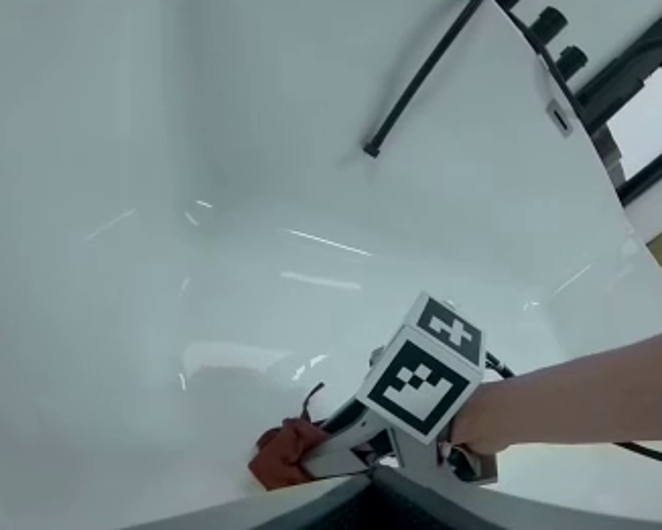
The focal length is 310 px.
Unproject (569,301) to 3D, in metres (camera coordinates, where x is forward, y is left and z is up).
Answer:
(0.831, -0.780, -0.091)

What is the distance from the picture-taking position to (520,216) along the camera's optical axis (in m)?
0.611

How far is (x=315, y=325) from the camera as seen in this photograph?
404mm

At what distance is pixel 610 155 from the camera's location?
3.813ft

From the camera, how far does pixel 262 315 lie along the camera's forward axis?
37.3 cm

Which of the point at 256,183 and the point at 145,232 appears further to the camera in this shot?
the point at 256,183

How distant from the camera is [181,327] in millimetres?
306

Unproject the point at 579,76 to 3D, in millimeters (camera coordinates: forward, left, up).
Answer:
(463, -465, 400)

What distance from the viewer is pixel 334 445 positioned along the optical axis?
0.235 meters

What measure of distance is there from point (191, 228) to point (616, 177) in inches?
77.79

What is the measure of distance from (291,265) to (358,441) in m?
0.277

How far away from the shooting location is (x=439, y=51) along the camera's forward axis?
1.134 feet

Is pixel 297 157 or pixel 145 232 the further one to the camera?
pixel 297 157

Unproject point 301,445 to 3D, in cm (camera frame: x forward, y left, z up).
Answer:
(25.4, 3.1, -16.7)

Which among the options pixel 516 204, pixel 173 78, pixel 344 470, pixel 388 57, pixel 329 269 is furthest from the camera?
pixel 516 204

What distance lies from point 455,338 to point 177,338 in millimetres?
266

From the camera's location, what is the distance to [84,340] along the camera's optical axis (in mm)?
232

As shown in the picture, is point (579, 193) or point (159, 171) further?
point (579, 193)

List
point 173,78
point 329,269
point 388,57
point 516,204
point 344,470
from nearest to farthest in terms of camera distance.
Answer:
point 344,470 < point 173,78 < point 388,57 < point 329,269 < point 516,204

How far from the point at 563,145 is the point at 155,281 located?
717mm

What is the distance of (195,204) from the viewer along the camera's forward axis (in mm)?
393

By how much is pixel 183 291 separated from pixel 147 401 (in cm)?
12.6

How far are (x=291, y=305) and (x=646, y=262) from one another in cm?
108.0
